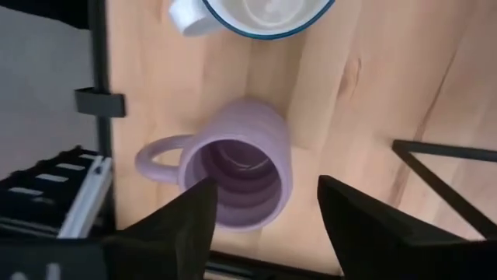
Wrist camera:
> Applying a synthetic depth-of-field filter focused right near the lens, which would lose more detail, the small lavender mug at pixel 237,152 or the blue mug at pixel 265,19?
the small lavender mug
> In a Cartesian frame with y pointing up over the image, would subtracting the y of the blue mug at pixel 265,19 from the y of the small lavender mug at pixel 237,152 give a positive or negative number?
negative
> Trimming the picture strip by strip from its top, does the blue mug at pixel 265,19 survive longer than the small lavender mug at pixel 237,152?
no
